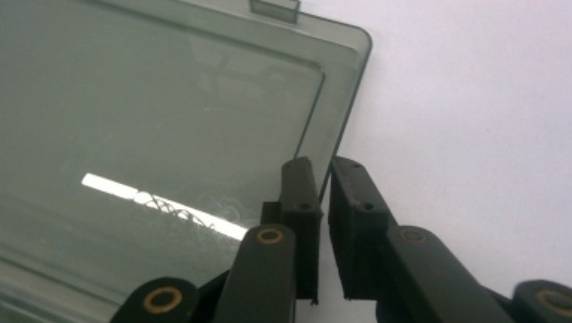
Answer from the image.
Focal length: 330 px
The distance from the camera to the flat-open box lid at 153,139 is 11.9 cm.
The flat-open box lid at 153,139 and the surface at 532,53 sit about 15.1 cm from each other.
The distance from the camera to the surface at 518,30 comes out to 13.0 cm.
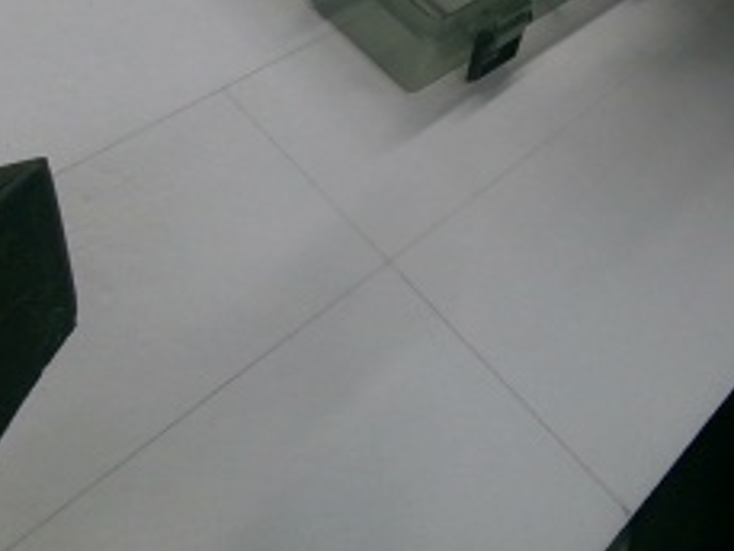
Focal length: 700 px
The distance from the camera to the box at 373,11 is 25.7 cm.
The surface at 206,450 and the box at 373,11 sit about 16.7 cm from each other.
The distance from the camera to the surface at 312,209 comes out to 24.0 cm.
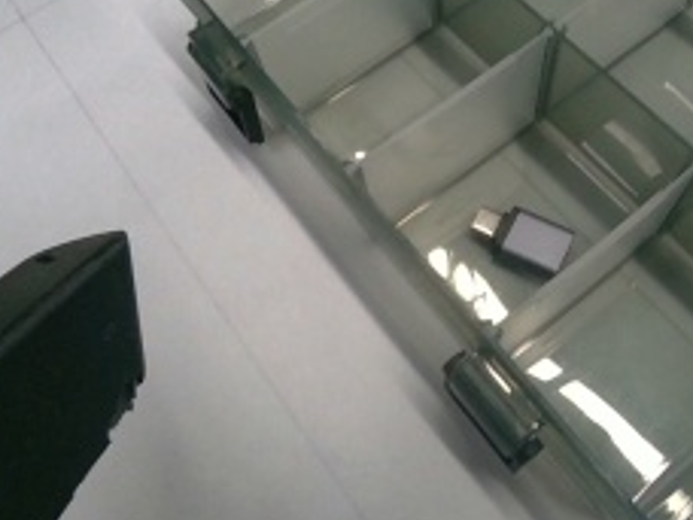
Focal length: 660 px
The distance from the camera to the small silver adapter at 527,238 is 17.2 cm.
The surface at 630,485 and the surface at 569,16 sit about 11.5 cm from each other.
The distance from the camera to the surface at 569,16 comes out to 15.6 cm.
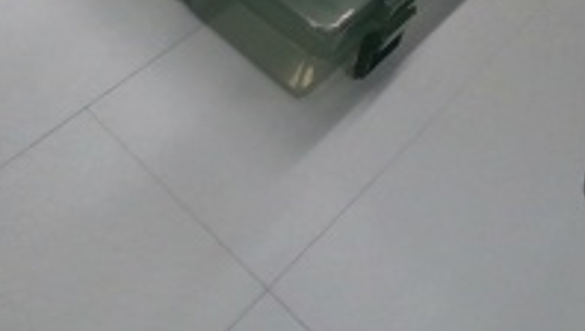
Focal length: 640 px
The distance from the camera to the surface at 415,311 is 22.0 cm.
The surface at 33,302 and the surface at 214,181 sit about 7.1 cm from each other.
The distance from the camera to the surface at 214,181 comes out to 22.6 cm.
